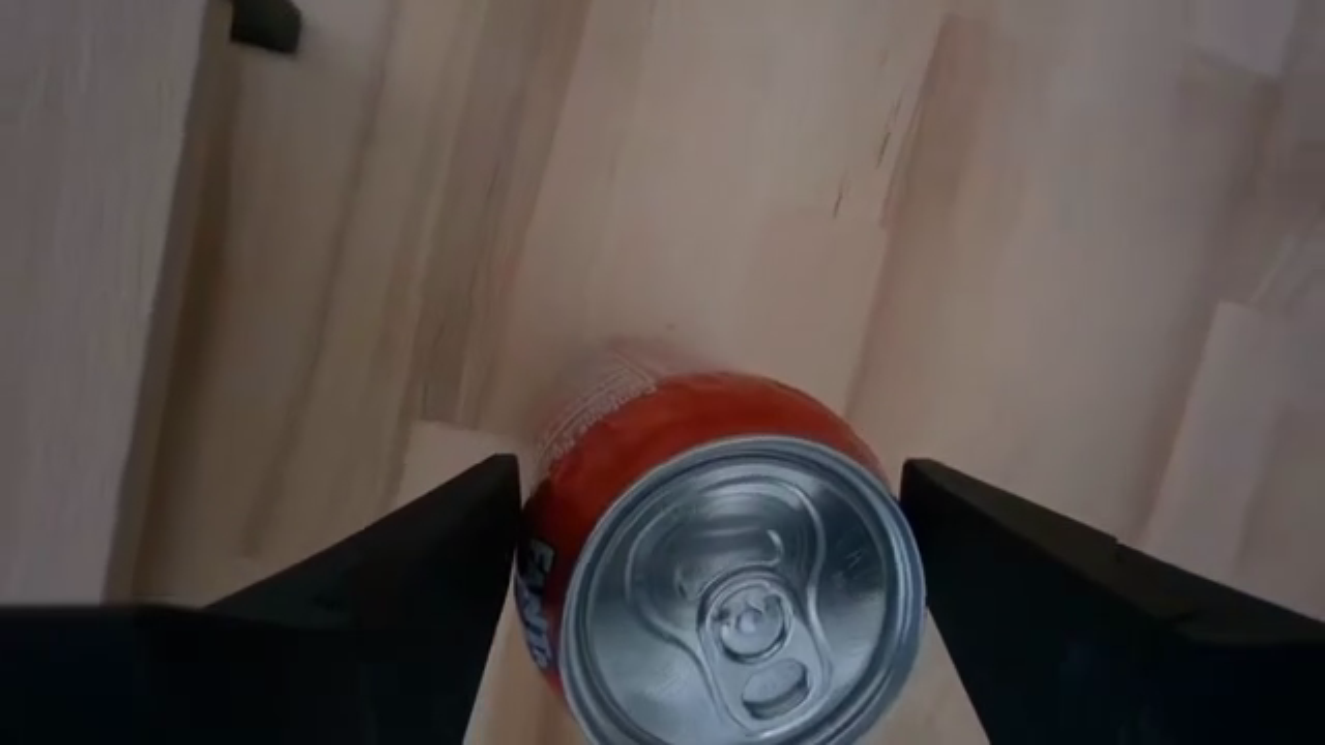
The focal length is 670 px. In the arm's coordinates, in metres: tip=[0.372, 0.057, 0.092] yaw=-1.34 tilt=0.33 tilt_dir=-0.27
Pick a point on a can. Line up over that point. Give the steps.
Can: pixel (719, 582)
Where the gripper would land: (728, 495)
Error right in the picture: about -0.006 m
Error up in the picture: about -0.009 m
Picture right, in the arm's axes = (cos(yaw), sin(yaw)) = (cos(-1.34), sin(-1.34)) = (0.229, -0.973)
Picture up, in the arm's axes = (-sin(yaw), cos(yaw)) = (0.973, 0.229)
Move = error right * picture right + error up * picture up = -0.006 * (0.229, -0.973) + (-0.009) * (0.973, 0.229) = (-0.010, 0.004) m
New position = tip + move = (0.372, 0.057) + (-0.010, 0.004) = (0.362, 0.061) m
Distance to move = sqrt((-0.010)^2 + 0.004^2) = 0.011 m
Lined up to begin with (within 0.02 m)? 0.011 < 0.02, so yes
